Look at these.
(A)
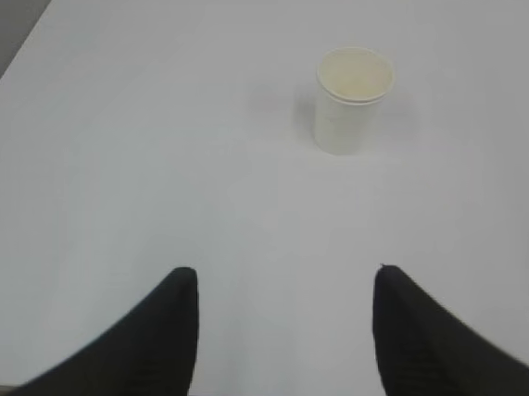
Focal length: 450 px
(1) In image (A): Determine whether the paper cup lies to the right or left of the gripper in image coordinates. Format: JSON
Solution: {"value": "right"}
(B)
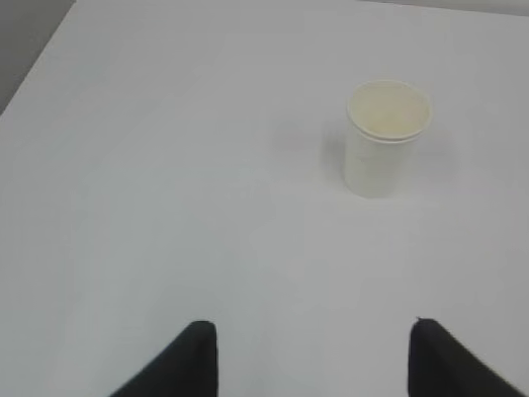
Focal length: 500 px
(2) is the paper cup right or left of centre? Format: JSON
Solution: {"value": "right"}
